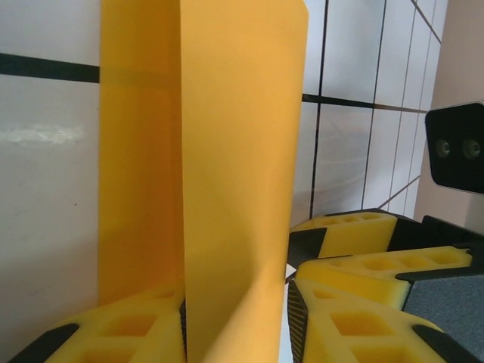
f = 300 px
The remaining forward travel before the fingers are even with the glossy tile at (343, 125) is 0.12m.
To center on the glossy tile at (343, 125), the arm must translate right.
